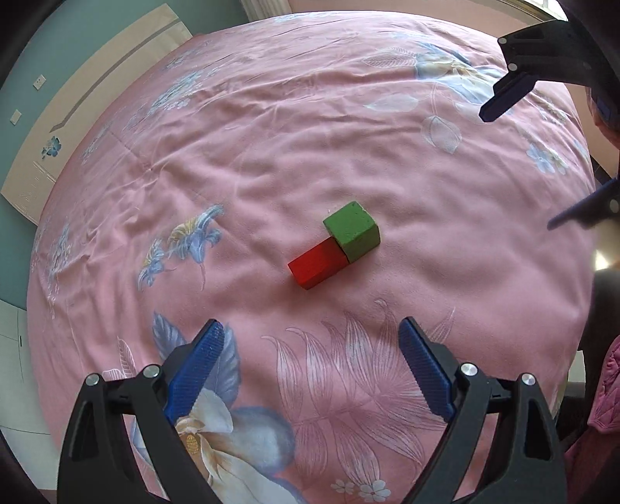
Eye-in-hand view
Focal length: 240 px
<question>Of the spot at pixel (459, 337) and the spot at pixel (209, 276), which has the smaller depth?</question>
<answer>the spot at pixel (459, 337)</answer>
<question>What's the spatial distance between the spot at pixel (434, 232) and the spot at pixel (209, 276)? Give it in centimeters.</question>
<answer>approximately 19.6 cm</answer>
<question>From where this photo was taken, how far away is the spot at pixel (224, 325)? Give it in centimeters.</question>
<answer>approximately 18.4 cm</answer>
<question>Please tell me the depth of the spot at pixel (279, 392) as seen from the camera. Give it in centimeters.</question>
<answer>approximately 14.9 cm</answer>
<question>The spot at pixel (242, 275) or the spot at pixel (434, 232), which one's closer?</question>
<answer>the spot at pixel (434, 232)</answer>
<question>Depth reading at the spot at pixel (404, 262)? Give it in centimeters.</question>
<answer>approximately 16.8 cm</answer>
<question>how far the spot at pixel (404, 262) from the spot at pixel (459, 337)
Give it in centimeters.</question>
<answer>approximately 6.9 cm</answer>
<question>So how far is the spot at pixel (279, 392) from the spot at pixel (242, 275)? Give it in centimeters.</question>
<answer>approximately 10.1 cm</answer>
